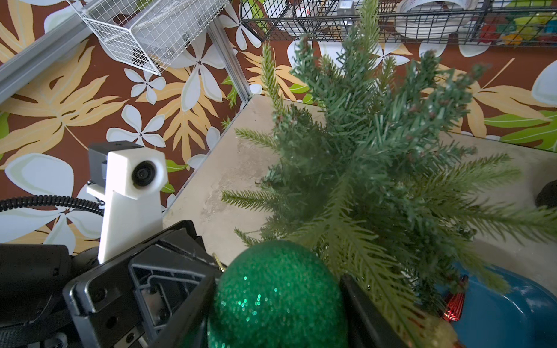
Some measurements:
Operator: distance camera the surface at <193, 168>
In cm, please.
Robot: Around 72.1 centimetres
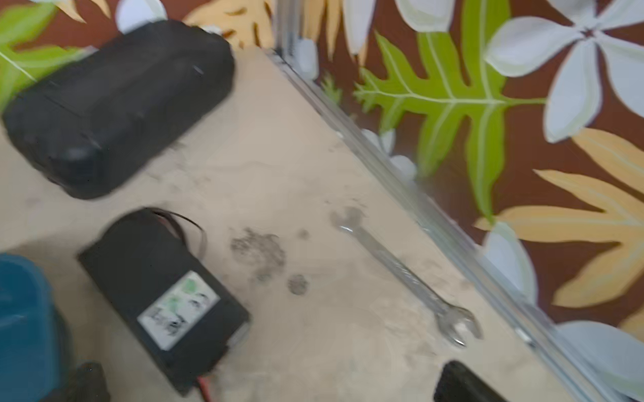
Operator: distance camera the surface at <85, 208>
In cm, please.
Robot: Around 31.0 centimetres
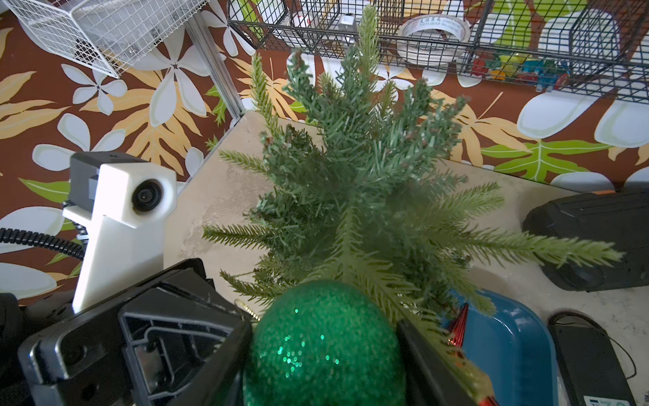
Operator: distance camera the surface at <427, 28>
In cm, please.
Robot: Around 35.0 centimetres
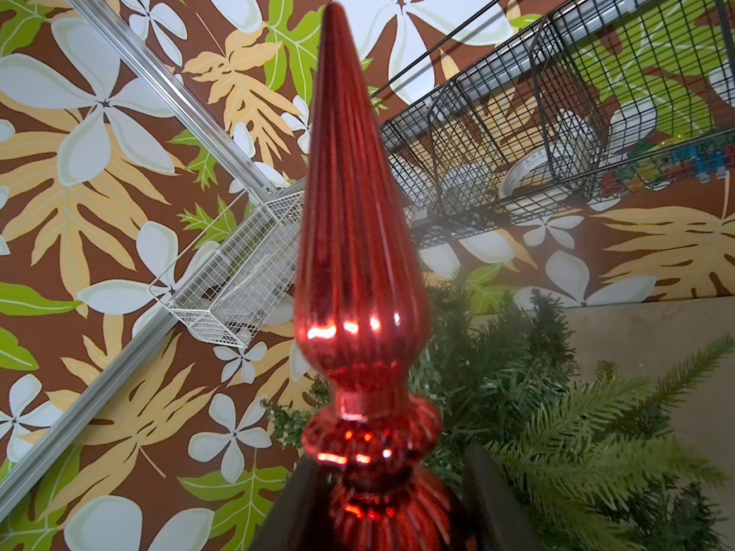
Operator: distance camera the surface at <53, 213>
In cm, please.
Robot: Around 59.3 centimetres
